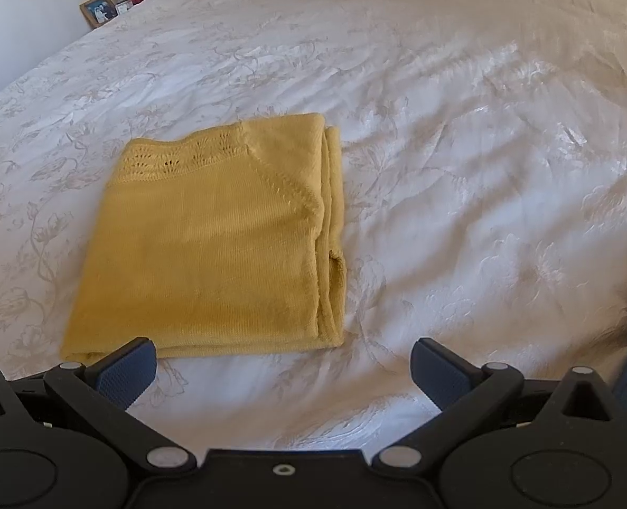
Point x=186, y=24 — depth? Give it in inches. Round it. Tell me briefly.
Point x=186, y=24 has a depth from the camera of 33 in.
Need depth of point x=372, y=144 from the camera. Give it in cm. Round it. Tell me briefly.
The distance between the lens and point x=372, y=144 is 38 cm.
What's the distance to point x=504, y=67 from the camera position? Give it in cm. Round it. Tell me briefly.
Along the camera's viewing axis, point x=504, y=67 is 46 cm out.
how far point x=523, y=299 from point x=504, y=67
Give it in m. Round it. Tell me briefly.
Point x=523, y=299 and point x=504, y=67 are 0.39 m apart.
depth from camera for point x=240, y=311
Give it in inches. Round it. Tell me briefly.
From the lens, point x=240, y=311 is about 10 in away.
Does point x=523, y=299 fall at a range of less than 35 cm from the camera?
yes
